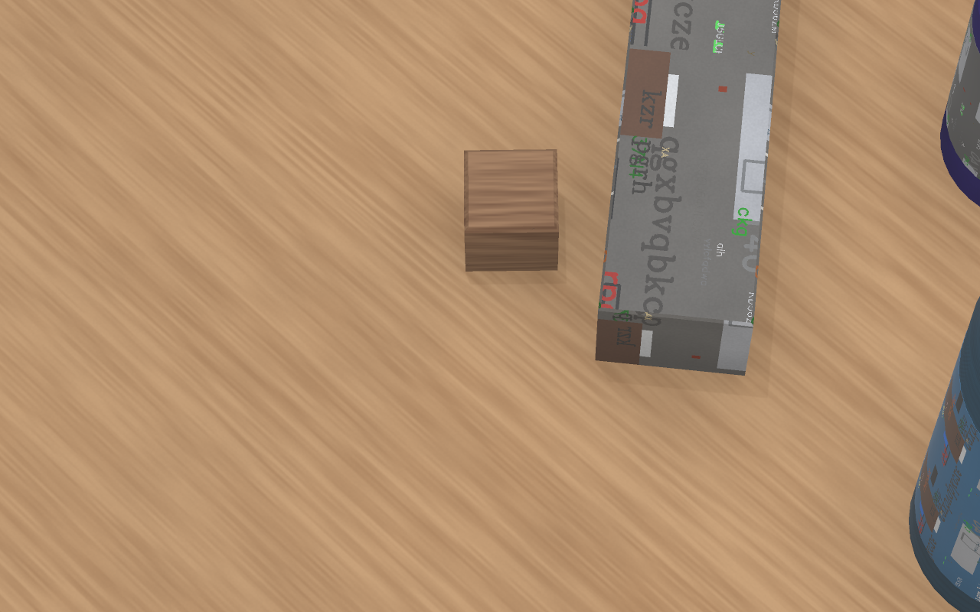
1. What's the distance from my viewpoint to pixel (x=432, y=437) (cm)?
around 87.8 cm
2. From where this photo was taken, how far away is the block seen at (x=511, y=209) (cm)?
around 87.9 cm
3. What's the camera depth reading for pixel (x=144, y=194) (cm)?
around 91.6 cm
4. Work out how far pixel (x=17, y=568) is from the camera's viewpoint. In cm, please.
around 86.0 cm
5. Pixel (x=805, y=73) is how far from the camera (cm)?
around 93.4 cm
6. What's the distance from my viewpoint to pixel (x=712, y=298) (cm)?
around 85.7 cm
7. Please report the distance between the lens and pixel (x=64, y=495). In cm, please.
around 87.1 cm
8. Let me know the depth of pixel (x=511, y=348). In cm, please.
around 89.1 cm
